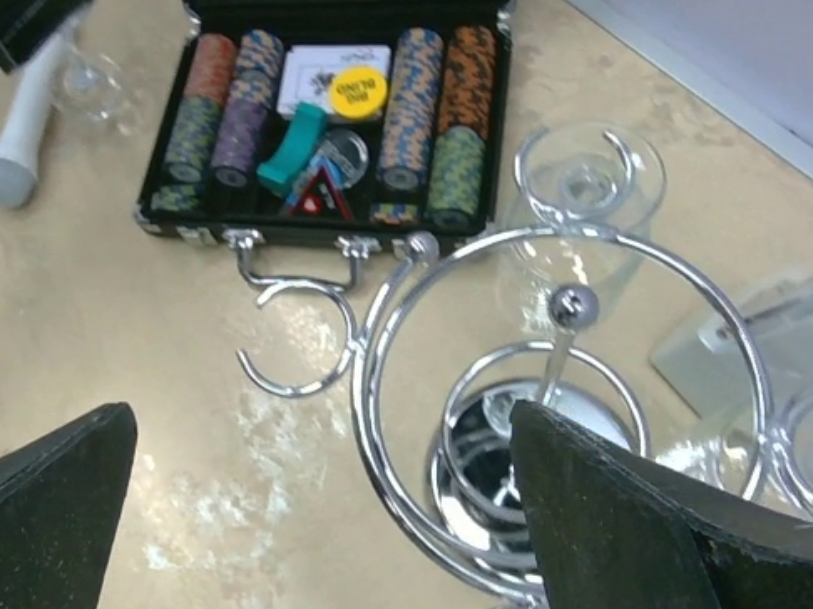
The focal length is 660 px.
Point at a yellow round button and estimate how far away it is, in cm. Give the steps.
Position in the image: (357, 89)
Edges: (330, 93), (385, 93)
Size in pixels = 385 − 330 = 55 px
Physical size ≈ 4.7 cm
Distance = focal length × physical size / size in pixels = 660 × 4.7 / 55 = 56.4 cm
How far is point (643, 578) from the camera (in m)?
0.087
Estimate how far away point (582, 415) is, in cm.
44.4
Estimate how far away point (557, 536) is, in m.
0.119
